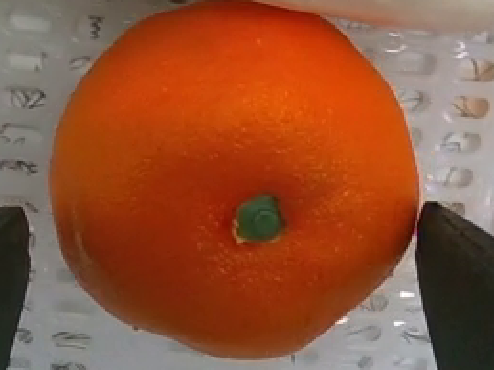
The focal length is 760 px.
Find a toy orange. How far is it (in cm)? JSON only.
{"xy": [234, 179], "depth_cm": 12.8}
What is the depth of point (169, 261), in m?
0.131
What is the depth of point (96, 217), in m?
0.133
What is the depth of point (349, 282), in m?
0.136
